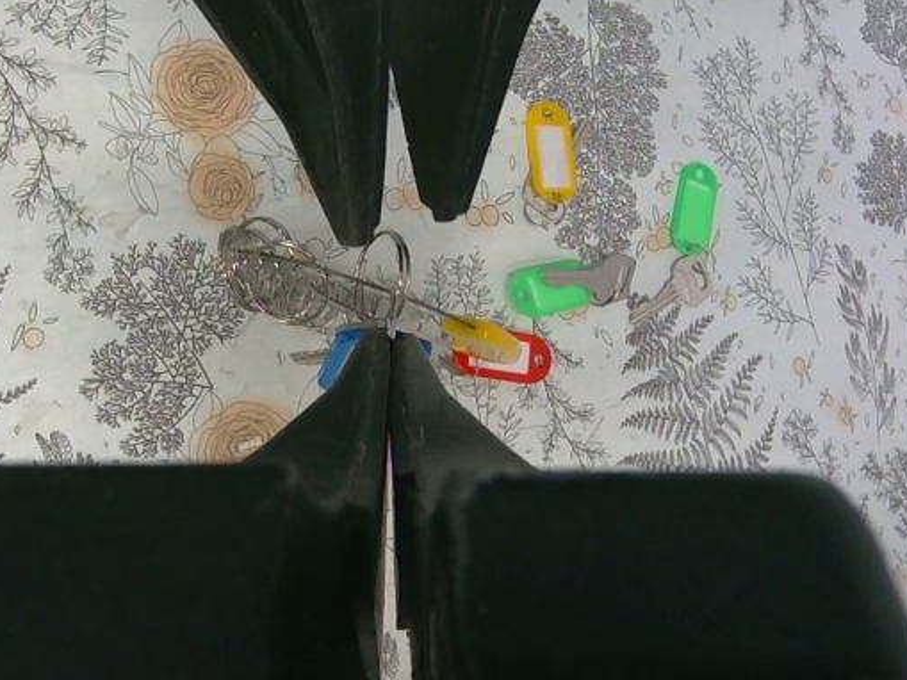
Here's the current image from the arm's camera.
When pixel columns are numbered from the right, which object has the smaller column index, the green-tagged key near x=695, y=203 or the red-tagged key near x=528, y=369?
the green-tagged key
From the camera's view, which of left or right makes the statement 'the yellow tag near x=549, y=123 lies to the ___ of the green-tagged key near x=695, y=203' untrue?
right
